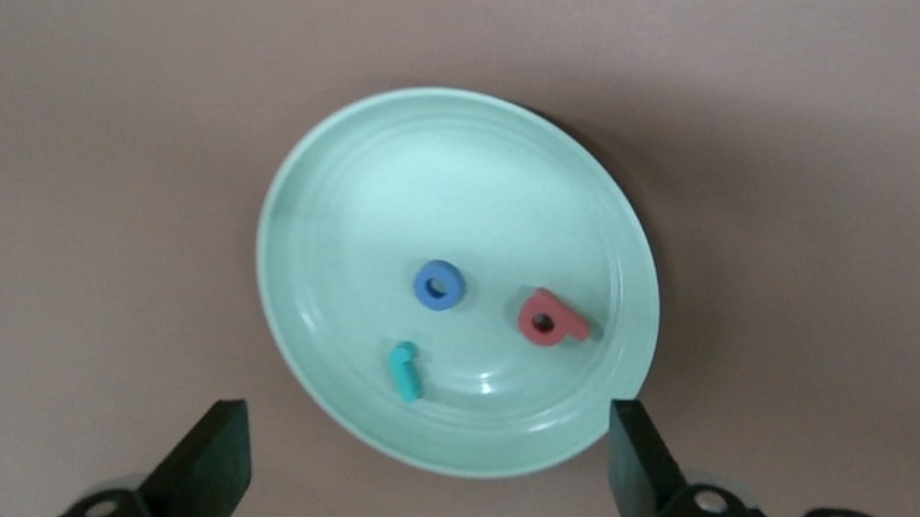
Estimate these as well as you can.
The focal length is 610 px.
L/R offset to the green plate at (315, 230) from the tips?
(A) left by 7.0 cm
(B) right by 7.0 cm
A
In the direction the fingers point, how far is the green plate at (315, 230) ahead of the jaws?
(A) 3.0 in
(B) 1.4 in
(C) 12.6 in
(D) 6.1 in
D
